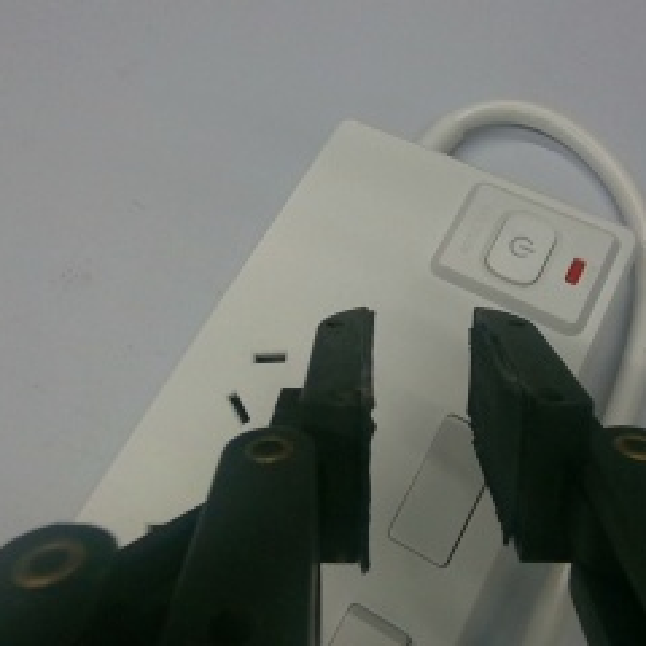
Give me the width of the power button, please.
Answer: ~1.2 cm
